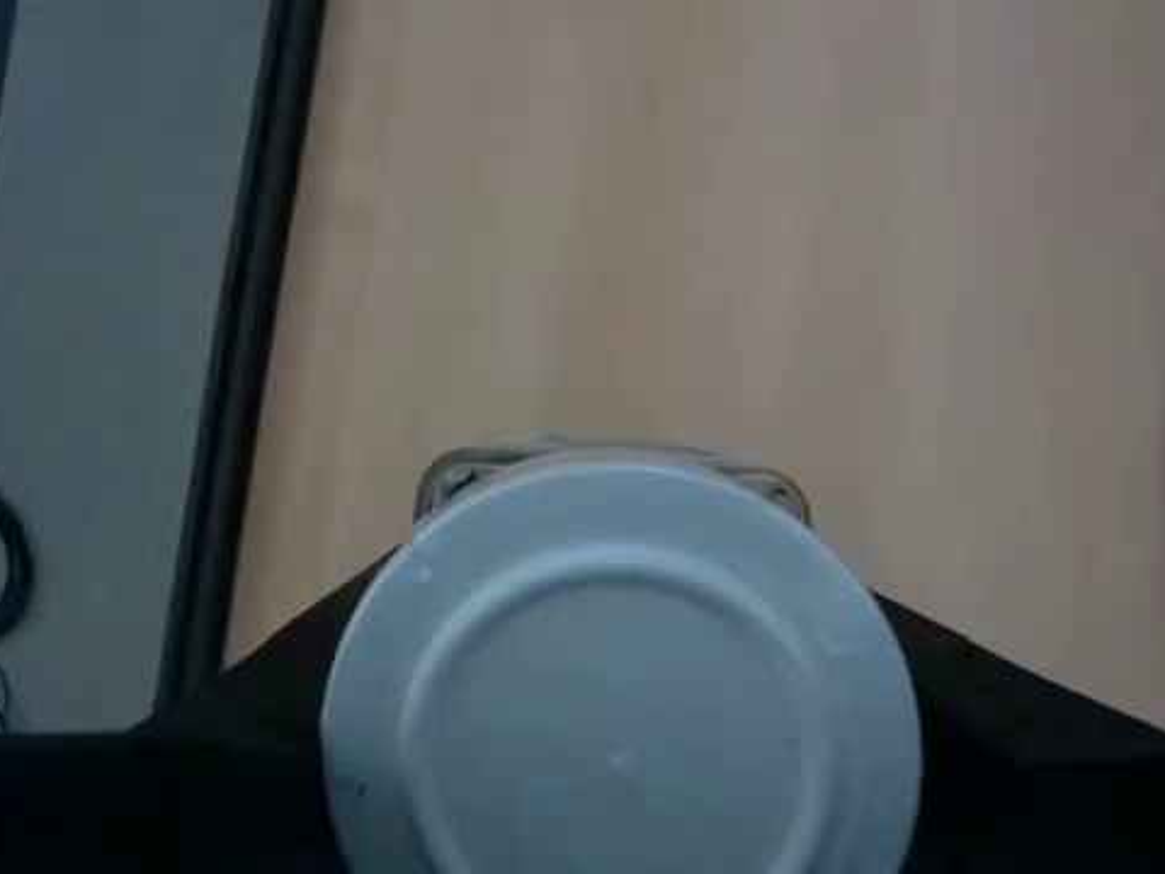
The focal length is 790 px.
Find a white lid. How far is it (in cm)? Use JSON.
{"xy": [617, 702], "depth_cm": 6.2}
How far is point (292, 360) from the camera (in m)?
0.363
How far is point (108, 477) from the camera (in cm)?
122.5
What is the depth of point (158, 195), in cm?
126.6
